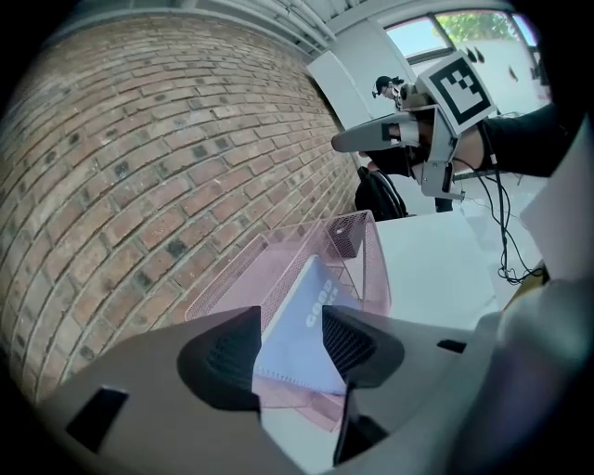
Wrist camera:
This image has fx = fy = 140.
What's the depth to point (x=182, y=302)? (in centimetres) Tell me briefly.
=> Maybe 26.0cm.
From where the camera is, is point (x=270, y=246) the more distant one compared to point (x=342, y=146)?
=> yes
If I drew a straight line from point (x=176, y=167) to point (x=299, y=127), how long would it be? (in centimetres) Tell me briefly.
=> Best guess: 65.8cm.
